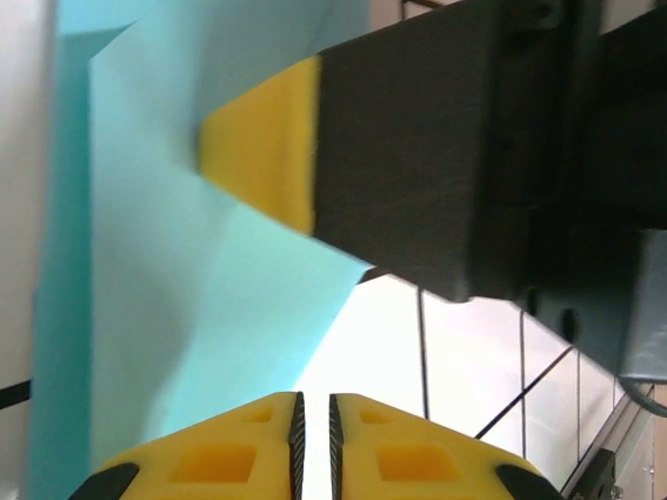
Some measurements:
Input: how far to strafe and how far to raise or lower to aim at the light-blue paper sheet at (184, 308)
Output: 3.3 cm to the left, 0.6 cm up.
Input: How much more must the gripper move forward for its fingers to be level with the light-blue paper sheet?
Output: 2.8 cm.
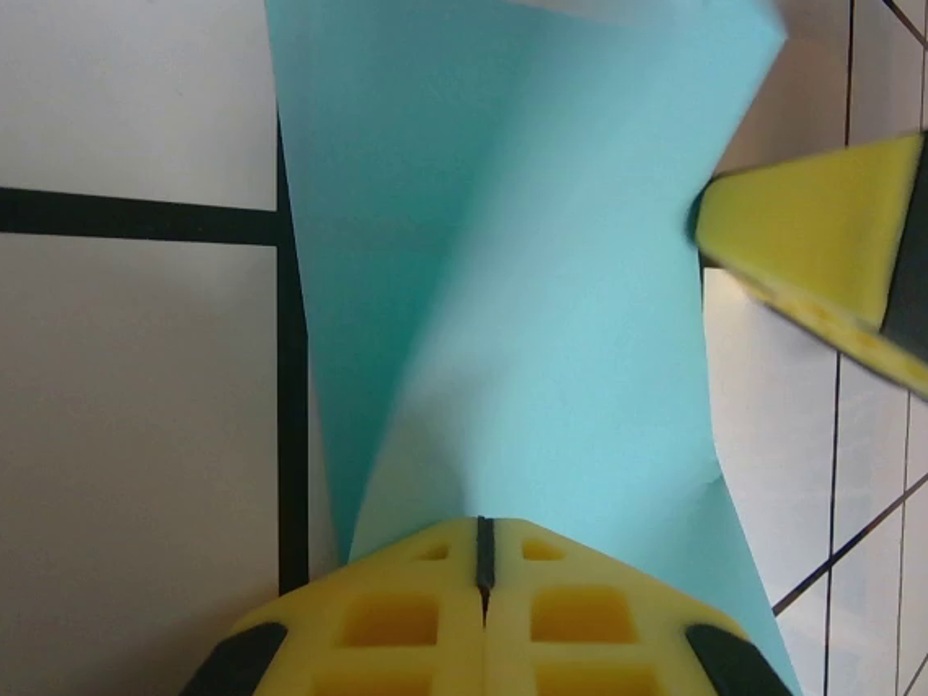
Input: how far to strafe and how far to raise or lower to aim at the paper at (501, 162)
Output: 0.3 cm to the right, 4.9 cm up.
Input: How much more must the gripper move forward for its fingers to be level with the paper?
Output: 3.2 cm.
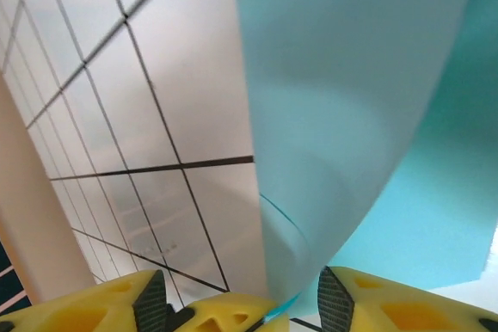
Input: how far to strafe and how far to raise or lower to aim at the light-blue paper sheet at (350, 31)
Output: 3.6 cm to the right, 6.1 cm up.
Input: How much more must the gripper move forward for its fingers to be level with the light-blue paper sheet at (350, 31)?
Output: 5.1 cm.
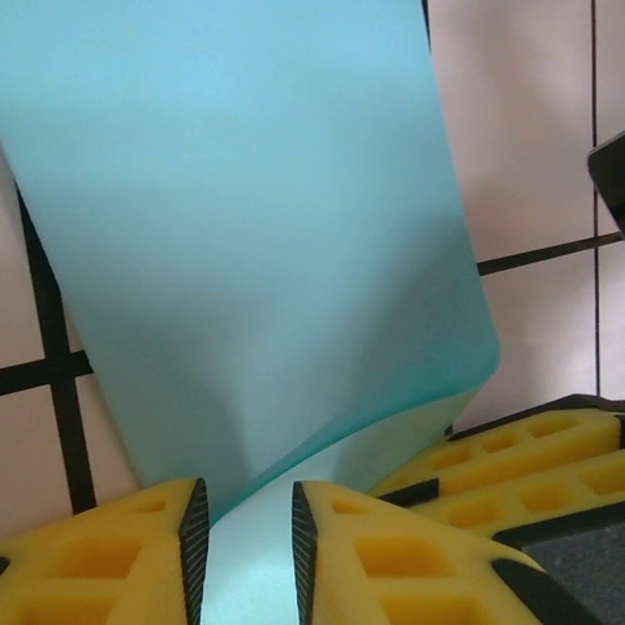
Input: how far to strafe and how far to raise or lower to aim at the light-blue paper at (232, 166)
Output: 0.3 cm to the left, 5.5 cm up.
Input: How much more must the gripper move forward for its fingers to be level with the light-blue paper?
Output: 2.9 cm.
